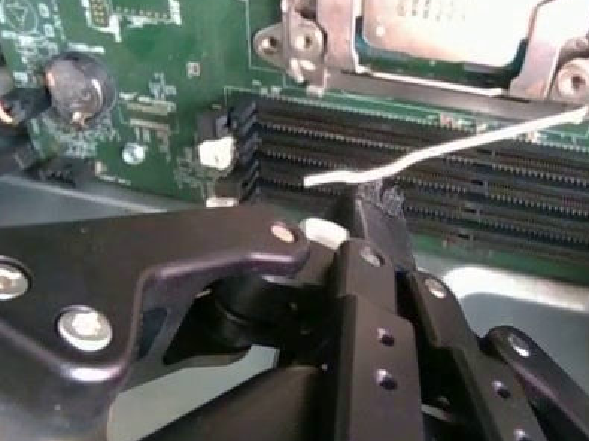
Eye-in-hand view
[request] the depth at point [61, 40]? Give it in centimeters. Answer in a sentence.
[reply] The camera sees point [61, 40] at a depth of 19.2 centimeters.
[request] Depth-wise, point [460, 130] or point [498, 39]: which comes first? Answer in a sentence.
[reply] In this photo, of point [460, 130] and point [498, 39], the one closer to the camera is point [498, 39].
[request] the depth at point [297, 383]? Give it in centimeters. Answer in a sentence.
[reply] The depth at point [297, 383] is 8.5 centimeters.
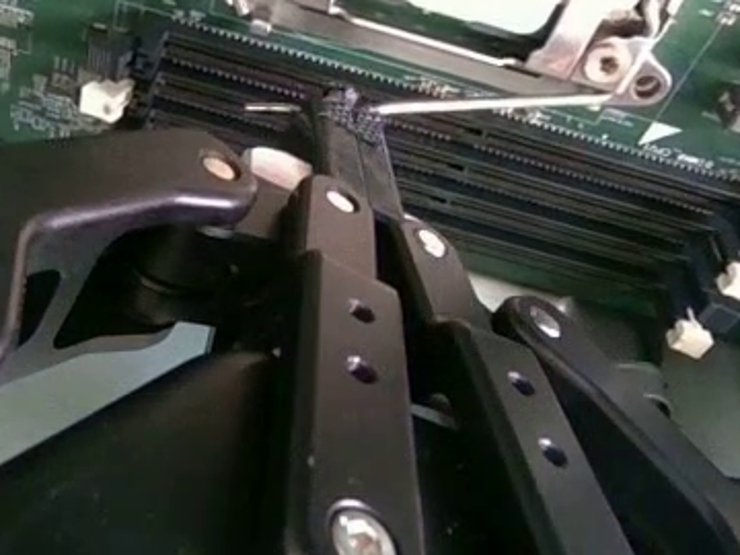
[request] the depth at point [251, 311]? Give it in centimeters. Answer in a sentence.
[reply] The camera sees point [251, 311] at a depth of 11.1 centimeters.
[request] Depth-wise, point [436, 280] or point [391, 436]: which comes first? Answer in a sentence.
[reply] In this photo, of point [436, 280] and point [391, 436], the one closer to the camera is point [391, 436].
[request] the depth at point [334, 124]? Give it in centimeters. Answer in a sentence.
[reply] The depth at point [334, 124] is 14.8 centimeters.
